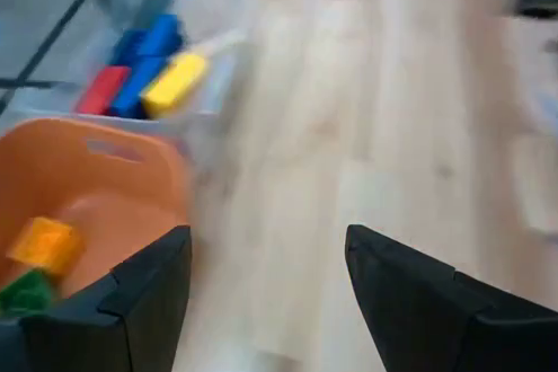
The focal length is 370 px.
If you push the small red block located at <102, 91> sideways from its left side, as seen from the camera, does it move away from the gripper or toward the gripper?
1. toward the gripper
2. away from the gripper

1. toward the gripper

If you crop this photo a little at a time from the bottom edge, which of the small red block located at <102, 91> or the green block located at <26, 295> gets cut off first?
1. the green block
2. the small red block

1. the green block

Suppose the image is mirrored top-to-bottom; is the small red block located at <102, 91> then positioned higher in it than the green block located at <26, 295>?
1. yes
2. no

2. no

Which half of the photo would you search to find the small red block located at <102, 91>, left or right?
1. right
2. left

2. left

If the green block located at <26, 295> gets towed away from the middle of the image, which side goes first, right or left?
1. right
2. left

2. left

